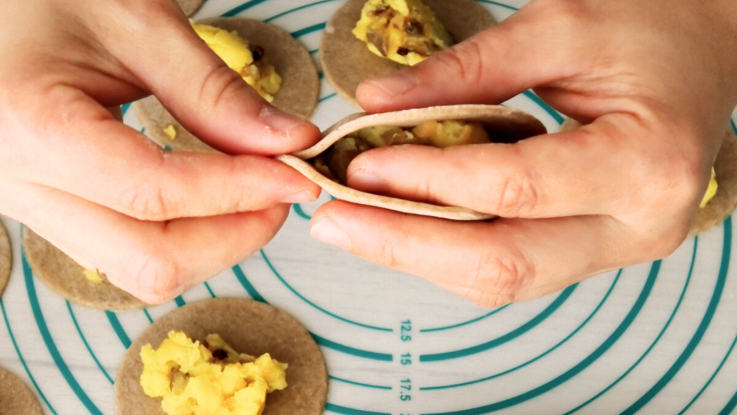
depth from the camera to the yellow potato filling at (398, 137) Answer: ~30.8 centimeters
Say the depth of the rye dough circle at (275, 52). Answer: ~44.7 centimeters
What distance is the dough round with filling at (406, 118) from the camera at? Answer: ~28.2 centimeters
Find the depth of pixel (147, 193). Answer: ~28.0 centimeters
